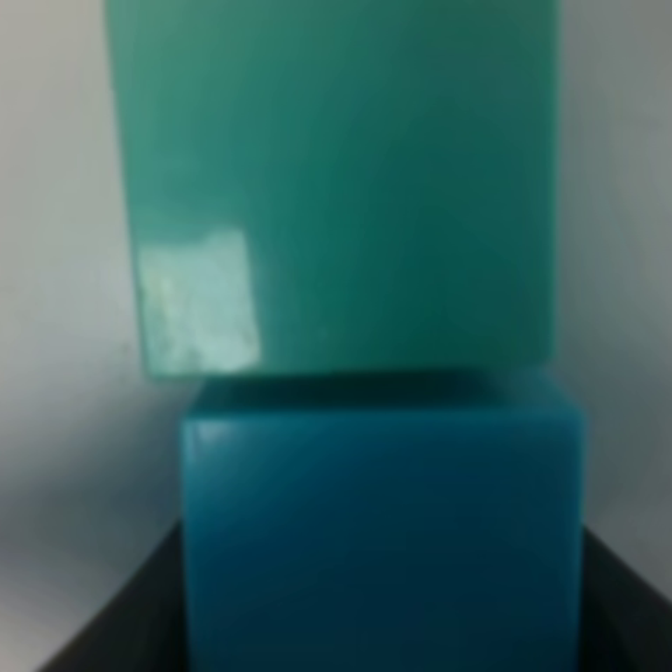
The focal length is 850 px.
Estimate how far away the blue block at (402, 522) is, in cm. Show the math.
Physical span ≈ 4.2 cm
Edge pixels: (185, 522), (580, 522)
Span in the image = 580 - 185 = 395 px
Distance from the camera = focal length * physical span / span in the image = 850 * 4.2 / 395 = 9.0 cm
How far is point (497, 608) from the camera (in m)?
0.09
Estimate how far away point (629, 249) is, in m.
0.11
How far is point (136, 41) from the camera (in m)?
0.08
